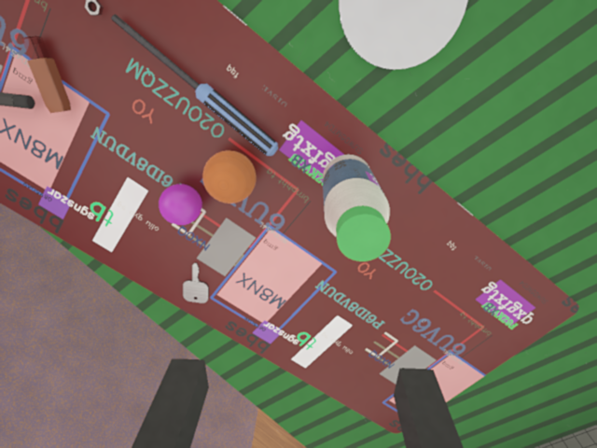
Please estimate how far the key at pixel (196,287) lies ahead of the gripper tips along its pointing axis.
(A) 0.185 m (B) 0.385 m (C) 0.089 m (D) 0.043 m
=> A
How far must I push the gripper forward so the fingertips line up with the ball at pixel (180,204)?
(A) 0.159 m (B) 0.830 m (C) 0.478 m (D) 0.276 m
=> A
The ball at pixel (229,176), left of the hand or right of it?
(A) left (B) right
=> A
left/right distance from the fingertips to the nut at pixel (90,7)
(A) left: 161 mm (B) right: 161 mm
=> A
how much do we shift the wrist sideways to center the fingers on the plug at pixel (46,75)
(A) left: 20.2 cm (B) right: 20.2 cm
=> A
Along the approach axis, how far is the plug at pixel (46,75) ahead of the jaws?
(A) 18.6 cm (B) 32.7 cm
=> A
